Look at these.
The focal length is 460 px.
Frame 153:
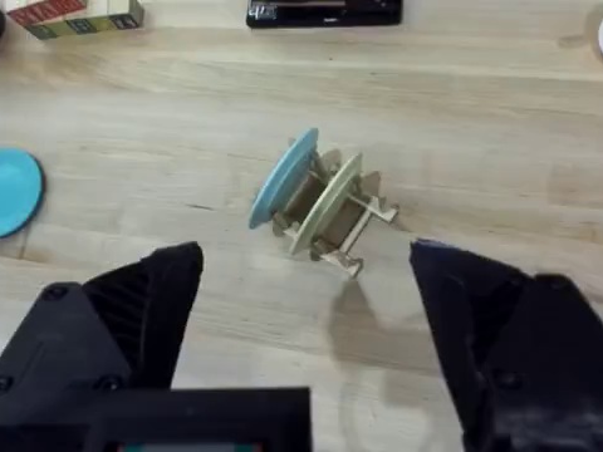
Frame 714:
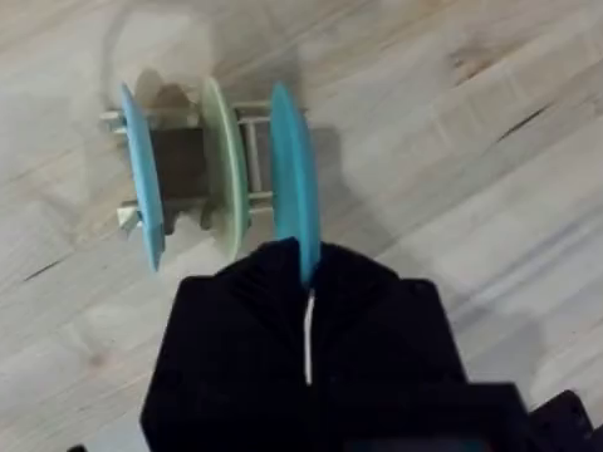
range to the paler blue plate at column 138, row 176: 23.4 centimetres.
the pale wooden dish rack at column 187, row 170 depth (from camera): 34.8 centimetres.
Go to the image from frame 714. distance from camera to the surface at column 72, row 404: 37.7 centimetres.
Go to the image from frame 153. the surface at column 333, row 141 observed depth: 51.0 centimetres.
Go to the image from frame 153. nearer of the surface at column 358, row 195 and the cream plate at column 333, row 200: The cream plate at column 333, row 200.
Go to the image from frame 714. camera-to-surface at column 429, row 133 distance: 38.0 centimetres.
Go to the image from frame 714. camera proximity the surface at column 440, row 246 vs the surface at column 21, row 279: The surface at column 21, row 279.
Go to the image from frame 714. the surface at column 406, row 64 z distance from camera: 36.3 centimetres.
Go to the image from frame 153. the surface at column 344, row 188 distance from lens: 40.2 centimetres.
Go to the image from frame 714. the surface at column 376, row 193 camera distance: 38.4 centimetres.
